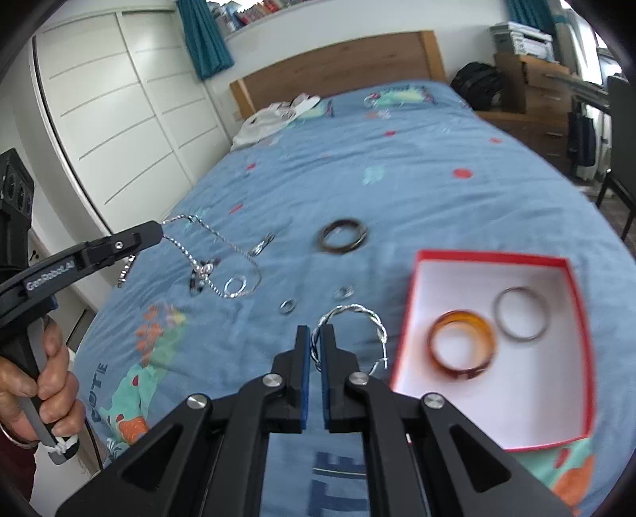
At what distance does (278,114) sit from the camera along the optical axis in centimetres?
123.8

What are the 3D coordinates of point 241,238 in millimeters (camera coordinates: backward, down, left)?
(-486, -62, 149)

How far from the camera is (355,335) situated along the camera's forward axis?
0.252 m

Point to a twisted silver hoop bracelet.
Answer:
(358, 318)

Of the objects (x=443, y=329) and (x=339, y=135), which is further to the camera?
(x=339, y=135)

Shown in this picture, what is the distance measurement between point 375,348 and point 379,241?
165mm

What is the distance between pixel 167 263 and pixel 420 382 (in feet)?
1.960

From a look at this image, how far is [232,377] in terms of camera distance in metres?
0.270

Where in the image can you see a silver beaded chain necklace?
[223, 255]

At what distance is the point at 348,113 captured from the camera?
1.094 meters

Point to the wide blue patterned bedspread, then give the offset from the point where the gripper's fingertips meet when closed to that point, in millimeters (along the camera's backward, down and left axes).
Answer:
(398, 199), offset (-280, -160, -149)

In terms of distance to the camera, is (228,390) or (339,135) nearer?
(228,390)

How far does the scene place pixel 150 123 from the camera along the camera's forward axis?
1063mm

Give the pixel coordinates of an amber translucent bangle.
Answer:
[461, 344]

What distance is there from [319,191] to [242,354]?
378 mm

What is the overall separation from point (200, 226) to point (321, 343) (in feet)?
2.023

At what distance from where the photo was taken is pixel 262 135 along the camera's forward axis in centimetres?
125.7

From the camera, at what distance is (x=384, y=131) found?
0.729m

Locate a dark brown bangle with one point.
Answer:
(342,235)

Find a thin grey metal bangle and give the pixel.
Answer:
(521, 314)

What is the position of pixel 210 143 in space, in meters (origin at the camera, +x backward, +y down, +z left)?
(-1.637, -0.988, 0.823)

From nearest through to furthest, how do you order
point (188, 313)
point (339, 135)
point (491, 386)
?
point (491, 386) < point (188, 313) < point (339, 135)

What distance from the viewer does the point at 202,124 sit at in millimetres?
1536
